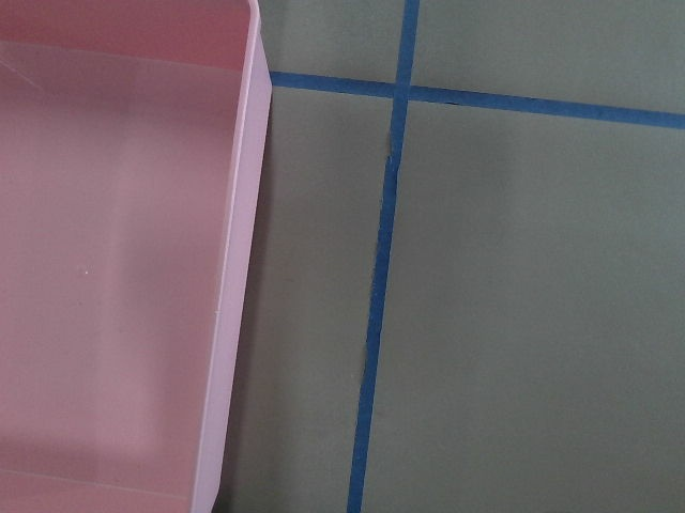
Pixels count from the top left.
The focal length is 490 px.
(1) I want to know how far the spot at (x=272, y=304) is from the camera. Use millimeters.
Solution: ~350 millimeters
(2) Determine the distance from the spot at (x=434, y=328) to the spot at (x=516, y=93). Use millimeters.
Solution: ~174 millimeters
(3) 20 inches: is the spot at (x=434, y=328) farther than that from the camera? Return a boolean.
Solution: False
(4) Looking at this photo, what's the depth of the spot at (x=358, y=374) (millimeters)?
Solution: ~351 millimeters
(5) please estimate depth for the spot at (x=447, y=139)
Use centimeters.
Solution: ~34.6 centimeters
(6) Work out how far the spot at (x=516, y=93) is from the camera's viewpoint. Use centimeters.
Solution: ~34.5 centimeters
